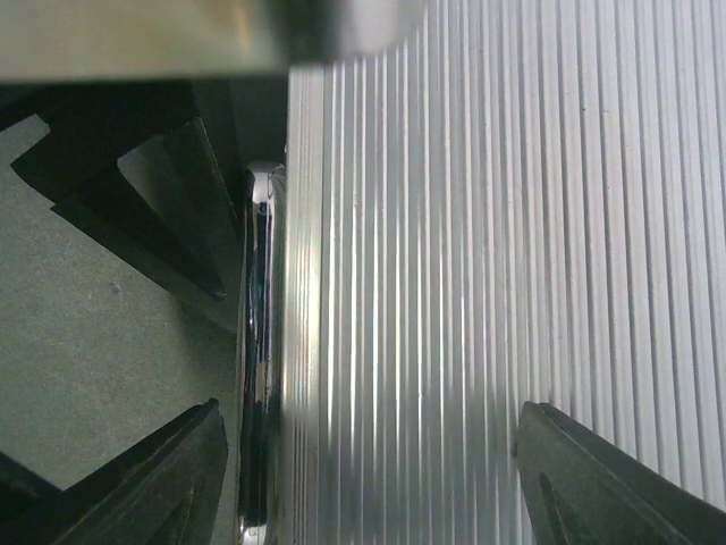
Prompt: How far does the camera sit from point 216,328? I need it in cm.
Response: 15.4cm.

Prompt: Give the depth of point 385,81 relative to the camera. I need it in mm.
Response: 110mm.

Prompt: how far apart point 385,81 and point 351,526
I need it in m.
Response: 0.105m.

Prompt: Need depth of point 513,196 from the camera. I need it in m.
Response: 0.109m.

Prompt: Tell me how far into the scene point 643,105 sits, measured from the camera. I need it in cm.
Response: 11.1cm.

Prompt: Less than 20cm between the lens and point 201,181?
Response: Yes.

